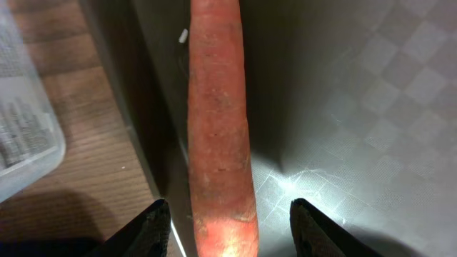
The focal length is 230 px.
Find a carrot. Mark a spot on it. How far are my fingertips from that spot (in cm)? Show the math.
Where the fingertips would meet: at (227, 210), depth ≈ 9.5 cm
Carrot: at (226, 229), depth ≈ 9.4 cm
Ahead = object depth - fingertip depth = 9.4 - 9.5 = -0.1 cm
Right of the fingertips ≈ -0.1 cm
Down from the fingertips ≈ 0.7 cm
Distance = √(ahead² + right² + down²) = √((-0.1)² + (-0.1)² + 0.7²) = 0.7 cm
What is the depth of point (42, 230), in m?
0.14
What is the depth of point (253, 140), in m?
0.11
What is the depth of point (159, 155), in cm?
11.4
